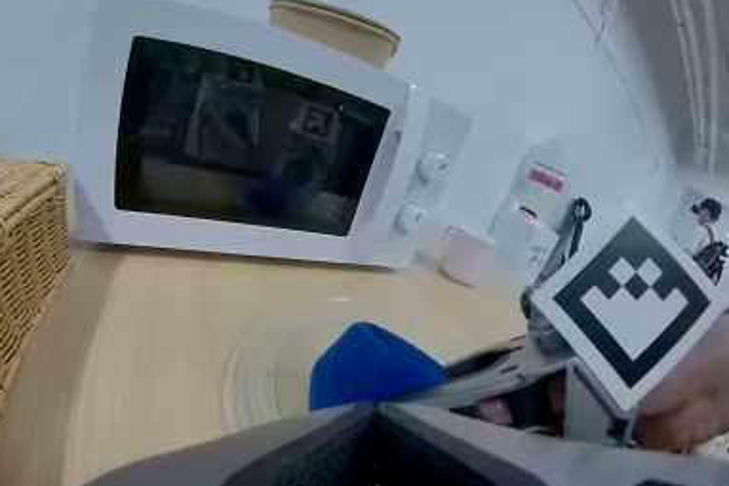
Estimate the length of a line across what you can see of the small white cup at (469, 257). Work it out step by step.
Real size ≈ 9.9 cm
Opposite edges: (443, 248), (493, 265)
Apparent size = √((493 − 443)² + (265 − 248)²) = 53 px
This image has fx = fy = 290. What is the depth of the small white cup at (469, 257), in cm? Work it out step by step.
Depth = focal length × real size ÷ apparent size = 290 × 9.9 ÷ 53 = 54.2 cm
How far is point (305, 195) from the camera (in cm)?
32.6
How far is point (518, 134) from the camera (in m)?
1.399
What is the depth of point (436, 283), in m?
0.491
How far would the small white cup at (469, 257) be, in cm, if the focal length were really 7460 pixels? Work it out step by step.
Depth = focal length × real size ÷ apparent size = 7460 × 9.9 ÷ 53 = 1393.5 cm
